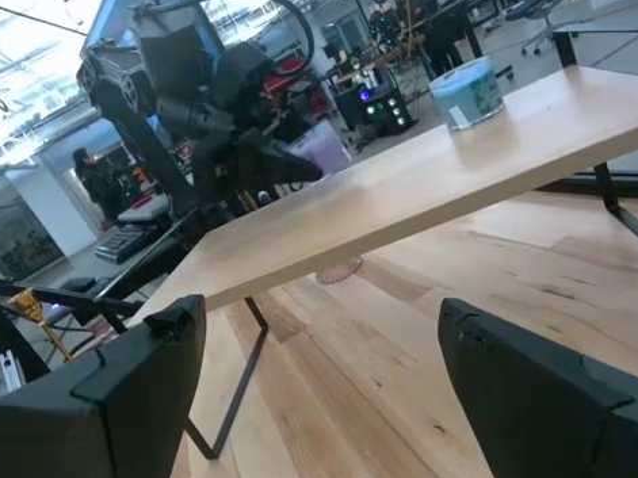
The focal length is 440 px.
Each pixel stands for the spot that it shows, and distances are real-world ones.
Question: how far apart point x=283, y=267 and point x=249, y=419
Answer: Somewhere around 0.200 m.

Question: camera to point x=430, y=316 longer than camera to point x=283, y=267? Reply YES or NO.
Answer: YES.

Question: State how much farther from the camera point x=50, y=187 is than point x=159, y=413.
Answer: 3.155 m.

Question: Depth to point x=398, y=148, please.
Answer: Point x=398, y=148 sits about 0.433 m away.

